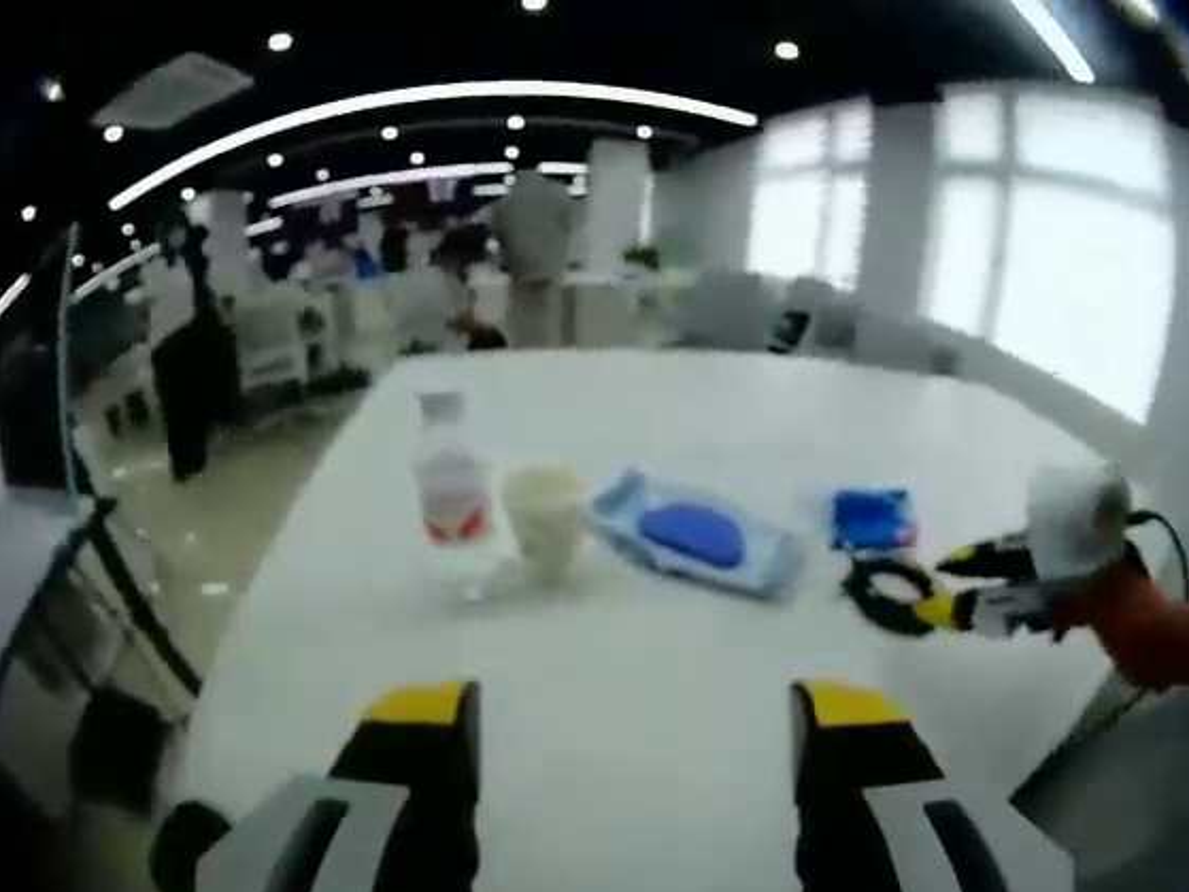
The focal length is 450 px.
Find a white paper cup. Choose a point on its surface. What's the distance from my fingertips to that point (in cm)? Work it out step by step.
Where the fingertips would meet: at (617, 675), depth ≈ 12.4 cm
White paper cup: at (541, 494), depth ≈ 34.7 cm
Forward = object depth - fingertip depth = 34.7 - 12.4 = 22.3 cm
Right of the fingertips ≈ -6.4 cm
Down from the fingertips ≈ -5.5 cm
Straight-line distance = √(forward² + right² + down²) = √(22.3² + (-6.4)² + (-5.5)²) = 23.8 cm
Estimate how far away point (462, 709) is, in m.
0.090
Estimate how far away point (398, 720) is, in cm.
8.3
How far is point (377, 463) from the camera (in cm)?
53.7
